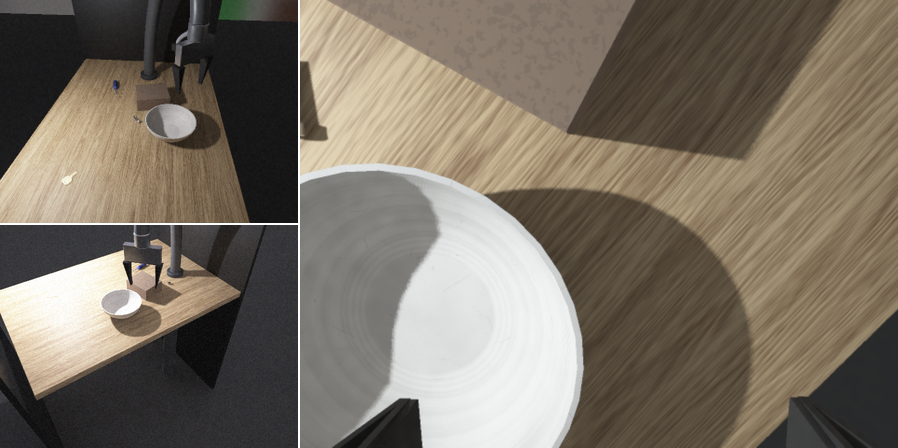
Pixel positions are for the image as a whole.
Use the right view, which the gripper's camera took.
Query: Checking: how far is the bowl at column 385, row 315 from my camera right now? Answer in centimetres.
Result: That's 26.5 cm.
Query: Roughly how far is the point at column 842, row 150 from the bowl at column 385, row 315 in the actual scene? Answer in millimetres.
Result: Around 275 mm.
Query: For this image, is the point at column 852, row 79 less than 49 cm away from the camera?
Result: Yes.
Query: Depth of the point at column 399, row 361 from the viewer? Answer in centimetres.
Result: 27.0 cm or so.
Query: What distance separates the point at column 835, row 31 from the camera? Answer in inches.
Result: That's 9.4 in.
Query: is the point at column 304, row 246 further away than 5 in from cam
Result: Yes.
